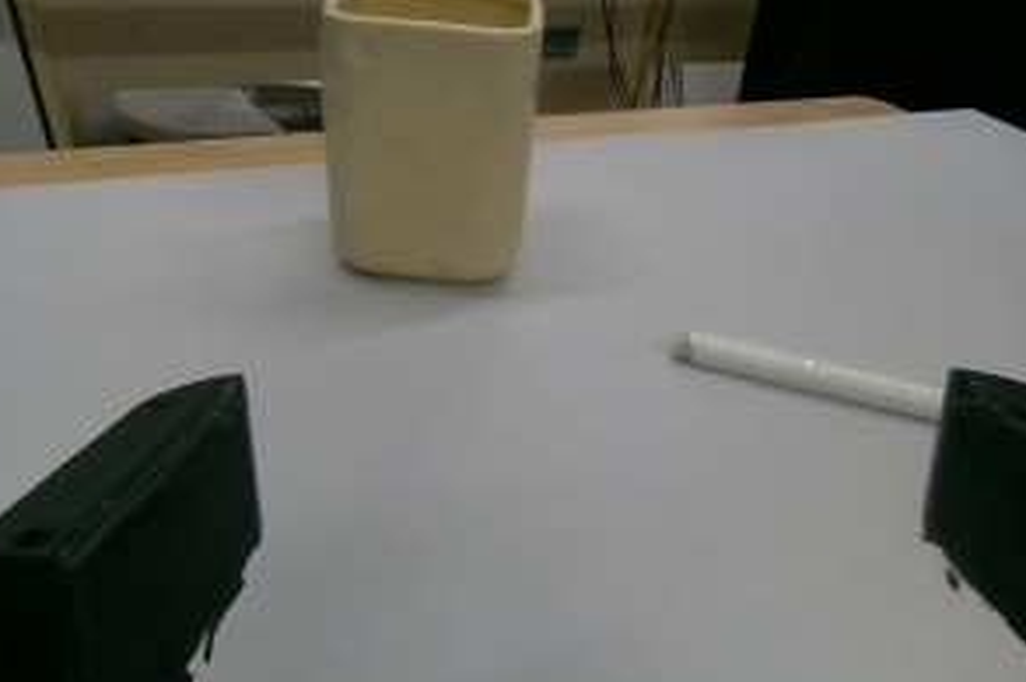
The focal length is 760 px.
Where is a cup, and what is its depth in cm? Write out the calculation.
Pixel: (432, 40)
Edge pixels: (324, 118), (530, 137)
Apparent size = sqrt((530 - 324)**2 + (137 - 118)**2) = 207 px
Actual size ~ 7.9 cm
Depth = focal length * actual size / apparent size = 760 * 7.9 / 207 = 29.0 cm
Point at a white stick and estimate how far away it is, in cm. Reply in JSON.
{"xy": [716, 351], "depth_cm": 30.5}
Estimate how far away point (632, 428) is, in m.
0.275
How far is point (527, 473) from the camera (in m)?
0.252
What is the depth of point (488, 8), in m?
0.330
